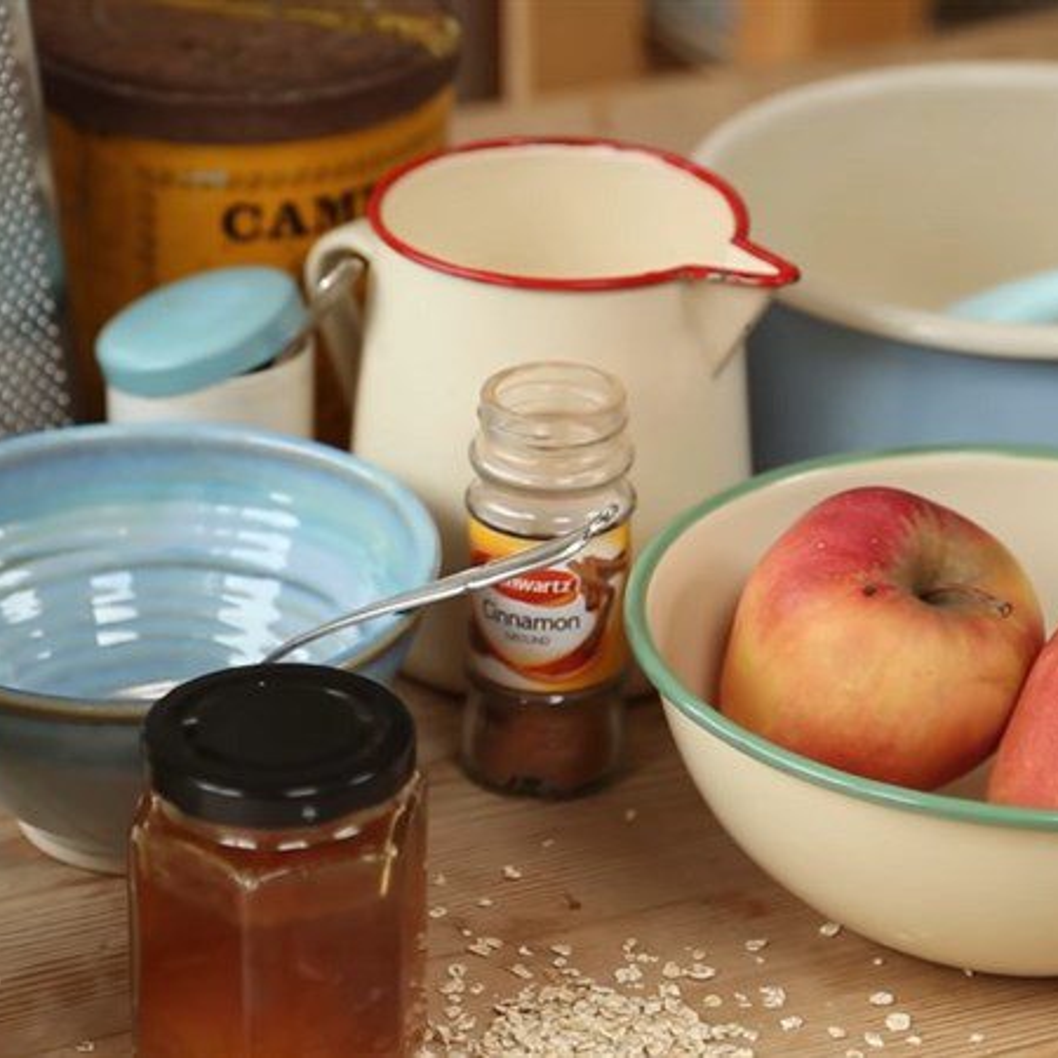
Operator: How much distance lies between the red apple at (x=882, y=638) and the metal spoon at (x=457, y=584), point to point?
Robot: About 9.7cm
Operator: how far between the white enamel jug at (x=546, y=299) and the black jar lid at (x=278, y=746)
Robot: About 17.7cm
Operator: What's the camera depth reading for point (x=889, y=384)?
Robot: About 96.6cm
Operator: How far from the camera would you say the white enamel jug at (x=546, y=299) is?
Robot: About 91.9cm
Operator: From this vantage point, how far off is the spice jar at (x=560, y=603)?
Robot: About 89.8cm
Operator: For this image, determine the depth of point (x=965, y=650).
Robot: About 85.7cm
Operator: What distance separates the metal spoon at (x=457, y=584) from the camera?
Robot: About 86.0cm
